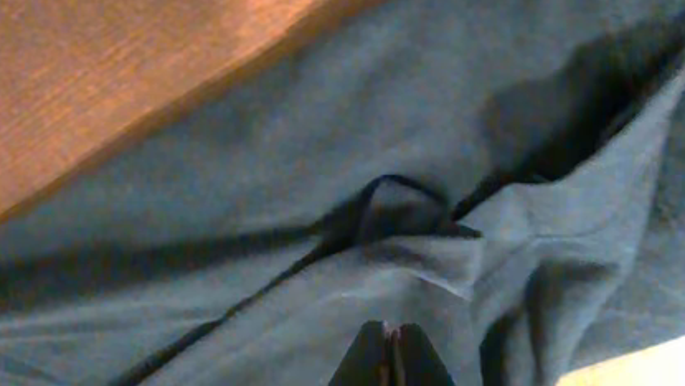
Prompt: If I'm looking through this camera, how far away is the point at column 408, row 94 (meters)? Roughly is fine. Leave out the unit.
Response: 0.16

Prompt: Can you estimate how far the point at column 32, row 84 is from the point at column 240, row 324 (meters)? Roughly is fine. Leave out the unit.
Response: 0.12

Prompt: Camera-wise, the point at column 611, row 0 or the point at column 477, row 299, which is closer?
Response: point at column 611, row 0

